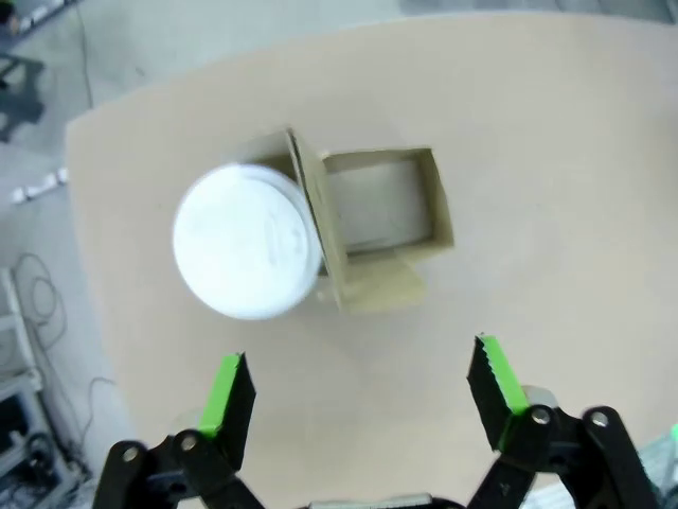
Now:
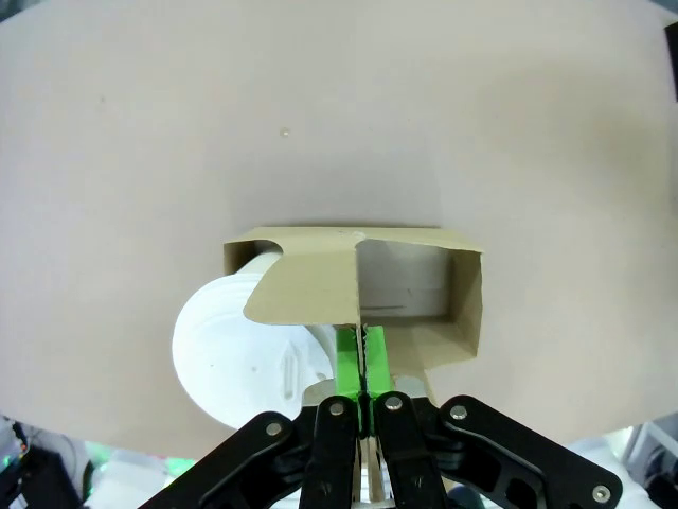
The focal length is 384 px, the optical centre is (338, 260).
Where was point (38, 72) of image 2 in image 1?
[215, 162]
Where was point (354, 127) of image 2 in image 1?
[587, 195]
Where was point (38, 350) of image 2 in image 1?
[277, 470]
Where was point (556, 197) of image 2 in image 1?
out of view
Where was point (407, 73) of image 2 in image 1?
[609, 142]
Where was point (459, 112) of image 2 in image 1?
[644, 169]
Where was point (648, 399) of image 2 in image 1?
out of view
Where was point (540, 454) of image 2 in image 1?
on the gripper
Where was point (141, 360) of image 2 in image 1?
[422, 444]
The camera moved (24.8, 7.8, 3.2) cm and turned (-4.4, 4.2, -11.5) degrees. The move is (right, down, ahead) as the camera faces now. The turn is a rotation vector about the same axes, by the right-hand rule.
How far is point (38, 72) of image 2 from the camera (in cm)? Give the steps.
In image 1: (215, 162)
Lens distortion: too large to triangulate
Estimated depth ≈ 33.7 cm
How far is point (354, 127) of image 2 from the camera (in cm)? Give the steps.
In image 1: (587, 195)
Lens distortion: too large to triangulate
Estimated depth ≈ 34.8 cm
